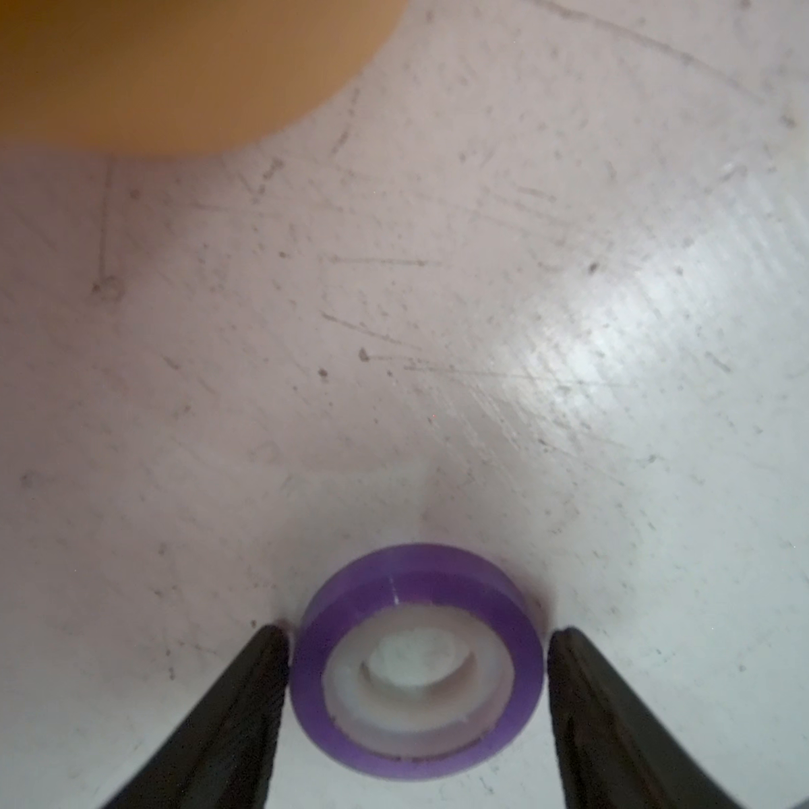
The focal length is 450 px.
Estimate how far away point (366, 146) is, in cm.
7.0
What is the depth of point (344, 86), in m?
0.068
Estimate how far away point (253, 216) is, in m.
0.072
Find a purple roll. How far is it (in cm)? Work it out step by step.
Position in the image: (420, 650)
Edges: (296, 642), (542, 682)
Apparent span = √((542 − 296)² + (682 − 642)²) = 249 px
Physical span ≈ 5.2 cm
Depth = focal length × physical span ÷ apparent span = 450 × 5.2 ÷ 249 = 9.4 cm
